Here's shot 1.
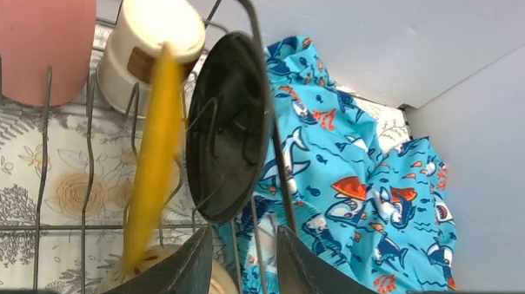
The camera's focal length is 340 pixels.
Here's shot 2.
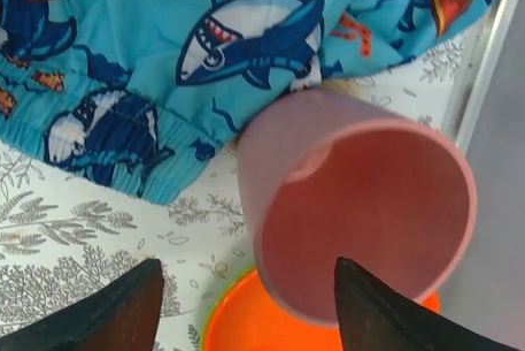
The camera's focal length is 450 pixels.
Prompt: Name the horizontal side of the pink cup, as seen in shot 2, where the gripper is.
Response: left

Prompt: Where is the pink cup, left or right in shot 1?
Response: left

